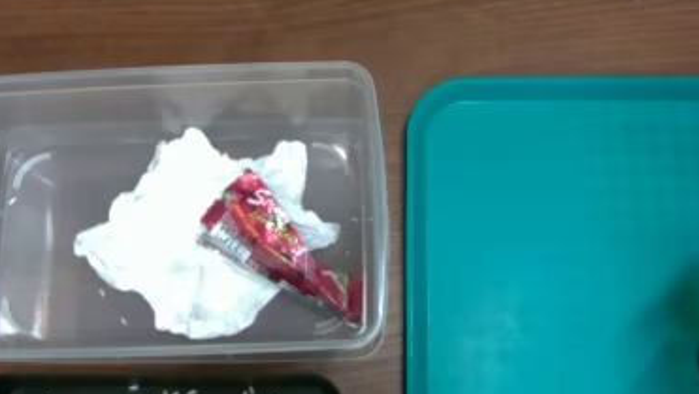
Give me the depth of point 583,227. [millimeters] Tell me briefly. 474 mm or so.
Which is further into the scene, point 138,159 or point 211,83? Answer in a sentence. Point 138,159 lies farther out.
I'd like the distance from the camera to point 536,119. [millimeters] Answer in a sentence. It's 499 mm away.
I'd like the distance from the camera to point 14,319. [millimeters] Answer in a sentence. Its depth is about 464 mm.
